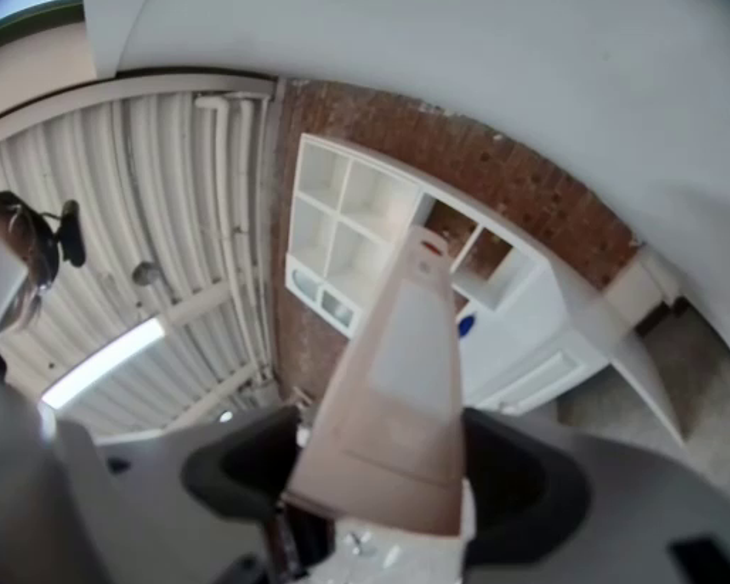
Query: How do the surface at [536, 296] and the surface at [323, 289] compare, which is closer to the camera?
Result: The surface at [536, 296]
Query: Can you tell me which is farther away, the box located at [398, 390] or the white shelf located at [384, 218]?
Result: The white shelf
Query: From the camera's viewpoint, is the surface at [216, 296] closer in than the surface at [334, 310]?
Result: No
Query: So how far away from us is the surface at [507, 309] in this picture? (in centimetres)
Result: 71.2 cm
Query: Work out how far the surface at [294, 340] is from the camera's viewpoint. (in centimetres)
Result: 282.5 cm
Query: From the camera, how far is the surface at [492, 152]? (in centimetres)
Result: 76.0 cm
